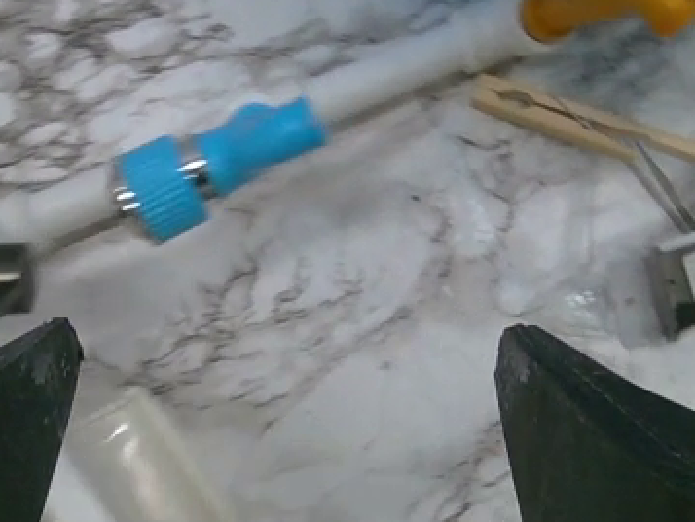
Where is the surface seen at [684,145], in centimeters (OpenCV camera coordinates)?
(16.7, -5.8, 38.2)

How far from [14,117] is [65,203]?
73 mm

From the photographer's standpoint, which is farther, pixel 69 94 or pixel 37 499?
pixel 69 94

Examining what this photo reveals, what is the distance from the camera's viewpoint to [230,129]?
0.281m

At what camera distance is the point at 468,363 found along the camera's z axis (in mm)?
393

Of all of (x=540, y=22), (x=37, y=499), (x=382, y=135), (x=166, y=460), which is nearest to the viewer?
(x=37, y=499)

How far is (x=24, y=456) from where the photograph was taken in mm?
120

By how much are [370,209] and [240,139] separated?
5.42 inches

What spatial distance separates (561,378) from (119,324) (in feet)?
1.042

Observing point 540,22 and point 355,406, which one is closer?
point 540,22

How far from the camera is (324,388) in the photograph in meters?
0.389

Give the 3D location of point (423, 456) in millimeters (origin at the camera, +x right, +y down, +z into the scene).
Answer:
(38, 98, 385)

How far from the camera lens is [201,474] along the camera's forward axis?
381 millimetres

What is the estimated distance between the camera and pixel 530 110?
0.396 metres

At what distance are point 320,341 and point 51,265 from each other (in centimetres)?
14.7

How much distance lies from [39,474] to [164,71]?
1.060 feet

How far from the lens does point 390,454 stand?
385 mm

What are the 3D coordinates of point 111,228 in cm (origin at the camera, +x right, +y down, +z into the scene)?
(-12.5, -1.7, 40.1)

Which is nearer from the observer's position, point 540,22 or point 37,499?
point 37,499

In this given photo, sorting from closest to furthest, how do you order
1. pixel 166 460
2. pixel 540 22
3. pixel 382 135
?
pixel 540 22, pixel 166 460, pixel 382 135

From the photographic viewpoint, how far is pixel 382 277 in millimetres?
399

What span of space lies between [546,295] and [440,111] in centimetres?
11.2

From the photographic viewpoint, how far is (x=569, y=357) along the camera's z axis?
0.123m
